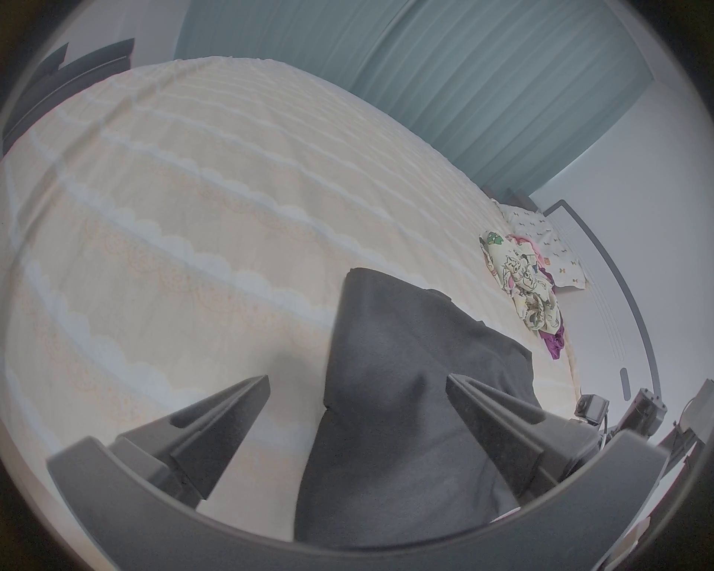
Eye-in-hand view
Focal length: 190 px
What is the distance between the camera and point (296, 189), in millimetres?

176 mm

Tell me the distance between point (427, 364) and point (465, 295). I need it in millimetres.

167 mm

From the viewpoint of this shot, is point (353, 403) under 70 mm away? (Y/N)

N

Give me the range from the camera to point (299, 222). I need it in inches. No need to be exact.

6 in

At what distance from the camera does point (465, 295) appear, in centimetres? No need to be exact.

25 cm

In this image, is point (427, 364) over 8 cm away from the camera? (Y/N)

Y

